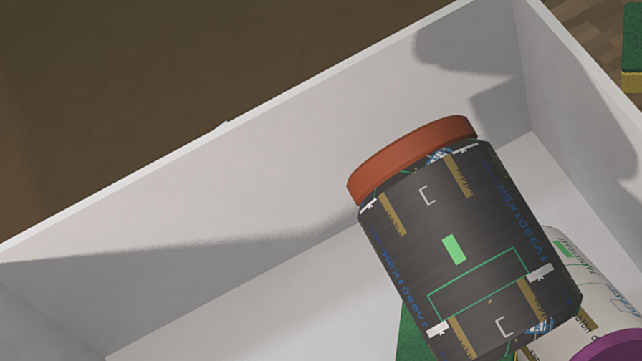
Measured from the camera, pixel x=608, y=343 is 17 in away.
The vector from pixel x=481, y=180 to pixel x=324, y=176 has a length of 8 in.
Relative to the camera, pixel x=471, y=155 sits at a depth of 17 in.
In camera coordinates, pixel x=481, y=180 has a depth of 16 in.
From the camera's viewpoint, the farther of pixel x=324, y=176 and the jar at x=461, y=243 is pixel x=324, y=176.
